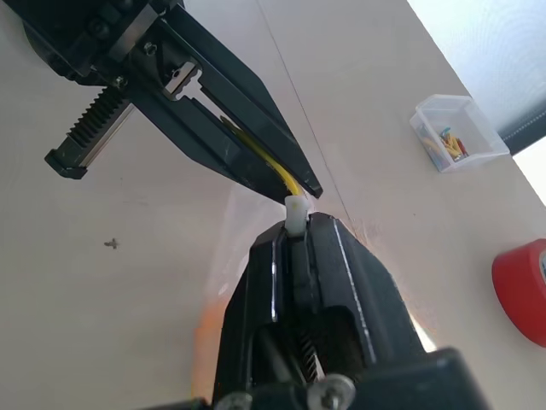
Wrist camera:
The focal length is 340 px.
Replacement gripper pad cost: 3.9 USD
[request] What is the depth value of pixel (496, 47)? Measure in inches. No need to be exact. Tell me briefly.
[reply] 34 in, roughly.
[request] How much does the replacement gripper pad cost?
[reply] The replacement gripper pad costs 3.9 USD.
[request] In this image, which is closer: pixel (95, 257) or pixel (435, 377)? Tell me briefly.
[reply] Closer: pixel (435, 377)
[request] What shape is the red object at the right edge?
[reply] It looks round, like a short cylinder.
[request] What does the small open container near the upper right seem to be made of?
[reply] It seems to be made of clear plastic.
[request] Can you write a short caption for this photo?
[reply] Two black robot grippers meet over a pale table, with a small white piece and a yellow strip between them.
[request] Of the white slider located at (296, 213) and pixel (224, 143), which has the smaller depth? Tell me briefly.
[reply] The white slider located at (296, 213) is closer to the camera.
